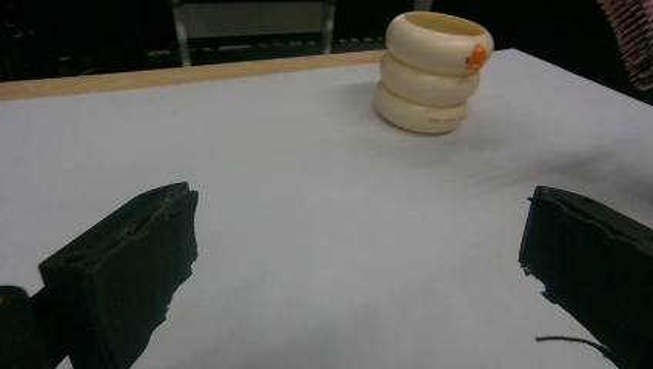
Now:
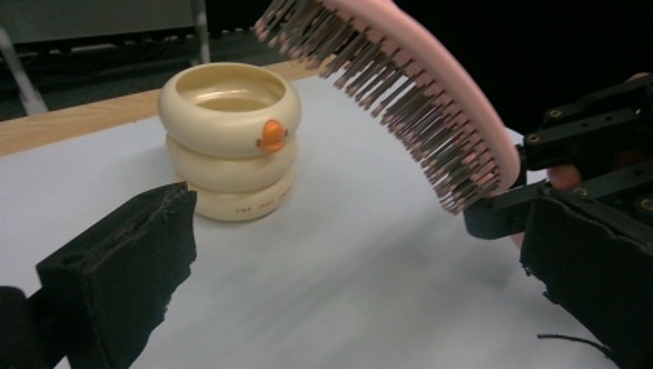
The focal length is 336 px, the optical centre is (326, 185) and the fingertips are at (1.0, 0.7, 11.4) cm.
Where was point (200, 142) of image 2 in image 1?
[420, 55]
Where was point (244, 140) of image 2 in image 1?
[456, 56]
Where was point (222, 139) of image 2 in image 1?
[439, 53]
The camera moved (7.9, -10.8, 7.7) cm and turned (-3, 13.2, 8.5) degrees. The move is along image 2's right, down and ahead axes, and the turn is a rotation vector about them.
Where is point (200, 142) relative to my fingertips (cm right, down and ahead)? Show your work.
Match in image 1: (420, 55)
Lens distortion: small
With the camera's turn undone = (420, 55) rotated by (3, -13.2, -8.5) degrees = (321, 32)
Parallax in x = 321 − 200 = 121 px
Pixels from centre = 321 − 326 = -5 px
Depth = (focal length × move right − pixels from centre × move ahead) ÷ parallax = (336 × 7.9 − (-5) × 7.7) ÷ 121 = (2654.4 − (-38.5)) ÷ 121 = 2692.9 ÷ 121 = 22.3 cm
Right of the camera = (x − centre x) × depth ÷ focal length = (200 − 326) × 22.3 ÷ 336 = -8.4 cm
Down from the camera = (y − centre y) × depth ÷ focal length = (142 − 185) × 22.3 ÷ 336 = -2.9 cm
Offset = (right, down, depth) − fingertips = (-8.4, -2.9, 22.3) − (1.0, 0.7, 11.4) = (-9.4, -3.6, 10.9) cm
Between the fingers? no
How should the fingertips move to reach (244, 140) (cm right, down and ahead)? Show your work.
Match in image 1: (456, 56)
Lens distortion: small
With the camera's turn undone = (456, 56) rotated by (3, -13.2, -8.5) degrees = (354, 31)
Parallax in x = 354 − 244 = 110 px
Pixels from centre = 354 − 326 = 28 px
Depth = (focal length × move right − pixels from centre × move ahead) ÷ parallax = (336 × 7.9 − 28 × 7.7) ÷ 110 = (2654.4 − 215.6) ÷ 110 = 2438.8 ÷ 110 = 22.2 cm
Right of the camera = (x − centre x) × depth ÷ focal length = (244 − 326) × 22.2 ÷ 336 = -5.4 cm
Down from the camera = (y − centre y) × depth ÷ focal length = (140 − 185) × 22.2 ÷ 336 = -3.0 cm
Offset = (right, down, depth) − fingertips = (-5.4, -3.0, 22.2) − (1.0, 0.7, 11.4) = (-6.4, -3.7, 10.8) cm
Between the fingers? no
